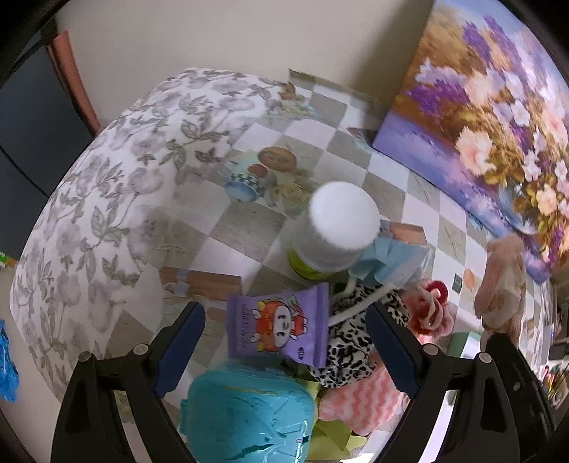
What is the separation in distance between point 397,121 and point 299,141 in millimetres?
152

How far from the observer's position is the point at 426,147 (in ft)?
0.835

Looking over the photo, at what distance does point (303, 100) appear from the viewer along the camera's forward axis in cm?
32.3

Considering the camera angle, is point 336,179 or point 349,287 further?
point 336,179

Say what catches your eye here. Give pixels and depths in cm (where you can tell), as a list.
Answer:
- flower painting (491,107)
- turquoise pouch (245,417): 9.9 cm
- pink scrunchie (429,310): 14.1 cm
- bench (359,150): 29.7 cm
- beige plush toy (501,281)
- leopard-print cloth (350,342): 13.6 cm

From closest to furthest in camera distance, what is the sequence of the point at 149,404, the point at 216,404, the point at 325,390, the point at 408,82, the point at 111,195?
1. the point at 149,404
2. the point at 216,404
3. the point at 325,390
4. the point at 408,82
5. the point at 111,195

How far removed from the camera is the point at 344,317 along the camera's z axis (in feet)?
0.490

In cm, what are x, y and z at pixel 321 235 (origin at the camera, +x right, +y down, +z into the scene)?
(2.3, -0.6, 13.1)

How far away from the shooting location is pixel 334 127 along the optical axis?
311mm

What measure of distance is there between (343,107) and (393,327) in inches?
14.05

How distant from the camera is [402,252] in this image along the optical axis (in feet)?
0.615

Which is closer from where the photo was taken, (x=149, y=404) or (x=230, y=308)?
(x=149, y=404)

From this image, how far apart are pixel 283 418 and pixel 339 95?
41.9 cm

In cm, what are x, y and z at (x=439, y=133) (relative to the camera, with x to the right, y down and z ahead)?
(22.8, -16.3, 22.9)

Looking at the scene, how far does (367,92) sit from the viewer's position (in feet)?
1.045

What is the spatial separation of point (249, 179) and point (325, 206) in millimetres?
152

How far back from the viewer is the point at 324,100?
314 mm

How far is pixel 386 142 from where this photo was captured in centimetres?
28.1
